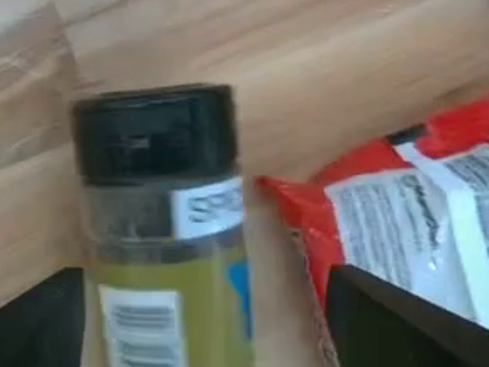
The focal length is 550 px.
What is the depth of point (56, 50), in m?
0.16
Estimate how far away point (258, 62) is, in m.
0.18
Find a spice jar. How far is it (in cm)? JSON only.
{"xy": [165, 284], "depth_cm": 12.8}
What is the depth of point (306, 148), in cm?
18.7
